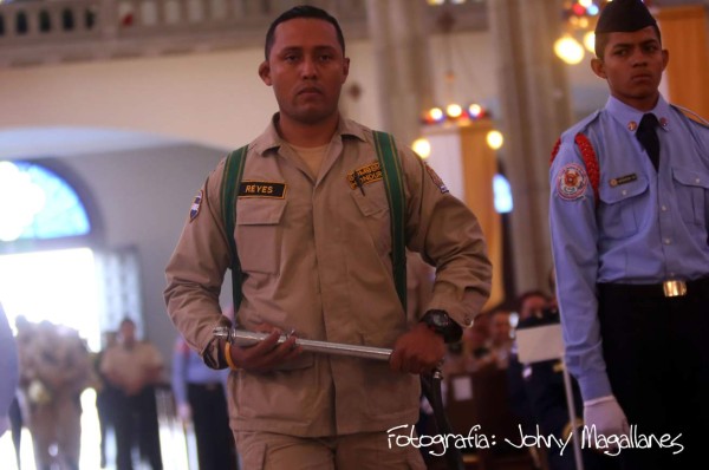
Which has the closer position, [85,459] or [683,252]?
[683,252]

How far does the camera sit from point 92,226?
25344 mm

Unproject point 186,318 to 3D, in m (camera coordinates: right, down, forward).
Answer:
(-0.43, 0.21, 3.55)

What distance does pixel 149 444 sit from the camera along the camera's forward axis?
48.2 ft

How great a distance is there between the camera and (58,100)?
20.8m

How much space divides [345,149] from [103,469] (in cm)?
1269

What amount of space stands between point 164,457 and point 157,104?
590 centimetres

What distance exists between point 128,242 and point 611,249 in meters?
22.2

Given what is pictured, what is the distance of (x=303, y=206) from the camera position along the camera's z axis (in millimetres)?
3512

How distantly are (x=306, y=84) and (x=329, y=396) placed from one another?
78 cm

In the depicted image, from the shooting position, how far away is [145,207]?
2545 centimetres

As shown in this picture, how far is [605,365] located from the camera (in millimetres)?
3664

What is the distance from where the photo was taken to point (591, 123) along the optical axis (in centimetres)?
385

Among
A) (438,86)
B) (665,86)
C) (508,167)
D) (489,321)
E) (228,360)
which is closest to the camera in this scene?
(228,360)

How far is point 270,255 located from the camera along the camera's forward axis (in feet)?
11.5

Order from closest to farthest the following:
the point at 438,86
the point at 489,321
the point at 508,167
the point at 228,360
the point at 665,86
the point at 228,360
the point at 665,86
the point at 489,321
the point at 508,167
the point at 438,86

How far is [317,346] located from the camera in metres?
3.32

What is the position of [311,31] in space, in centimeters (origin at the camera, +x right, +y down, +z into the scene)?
(-11, -52, 354)

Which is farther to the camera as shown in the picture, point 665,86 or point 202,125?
point 202,125

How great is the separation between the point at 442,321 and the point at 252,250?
0.52 m

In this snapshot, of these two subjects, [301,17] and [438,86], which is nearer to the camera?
[301,17]

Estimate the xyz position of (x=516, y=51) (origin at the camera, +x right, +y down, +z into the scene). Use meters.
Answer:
(1.93, -2.18, 16.61)

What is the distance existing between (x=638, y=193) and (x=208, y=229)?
1131 mm
